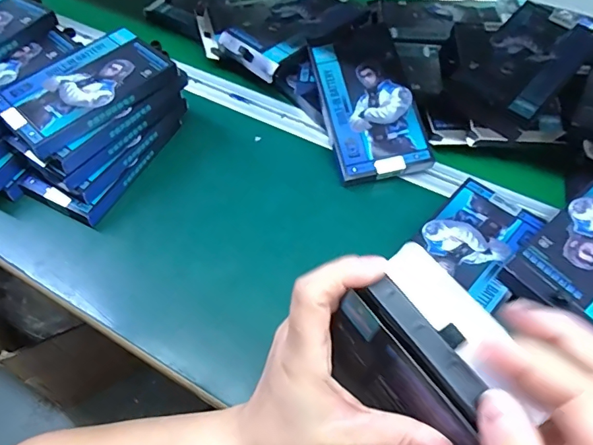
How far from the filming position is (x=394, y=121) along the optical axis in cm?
49.0

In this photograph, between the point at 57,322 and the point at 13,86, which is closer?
the point at 13,86

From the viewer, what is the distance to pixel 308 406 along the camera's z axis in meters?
0.227

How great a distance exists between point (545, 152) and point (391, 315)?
1.241ft

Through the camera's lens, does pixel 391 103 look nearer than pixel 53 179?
No

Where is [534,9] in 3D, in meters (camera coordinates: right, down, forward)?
(0.264, -0.238, 0.562)

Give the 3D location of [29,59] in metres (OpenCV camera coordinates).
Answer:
(-0.275, -0.167, 0.441)

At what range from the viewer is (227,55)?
560 millimetres

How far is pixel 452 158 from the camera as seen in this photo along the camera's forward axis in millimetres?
521

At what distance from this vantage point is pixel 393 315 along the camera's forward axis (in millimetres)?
216

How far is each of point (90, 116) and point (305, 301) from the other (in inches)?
12.06

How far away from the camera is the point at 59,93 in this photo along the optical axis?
0.410 metres

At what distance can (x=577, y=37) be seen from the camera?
1.784ft

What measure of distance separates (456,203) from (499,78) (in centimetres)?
15.1

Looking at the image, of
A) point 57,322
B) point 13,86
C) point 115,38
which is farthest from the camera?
point 57,322

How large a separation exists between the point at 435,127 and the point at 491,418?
38.4cm

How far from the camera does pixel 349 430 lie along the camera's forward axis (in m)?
0.227

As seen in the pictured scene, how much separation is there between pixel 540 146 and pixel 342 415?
15.80 inches

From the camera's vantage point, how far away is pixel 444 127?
0.514m

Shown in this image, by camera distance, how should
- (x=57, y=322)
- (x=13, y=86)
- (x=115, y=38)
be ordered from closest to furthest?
1. (x=13, y=86)
2. (x=115, y=38)
3. (x=57, y=322)

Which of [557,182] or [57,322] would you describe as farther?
[57,322]

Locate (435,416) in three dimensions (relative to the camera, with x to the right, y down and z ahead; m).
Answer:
(0.066, 0.095, 0.222)

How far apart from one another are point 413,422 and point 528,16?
1.669 ft
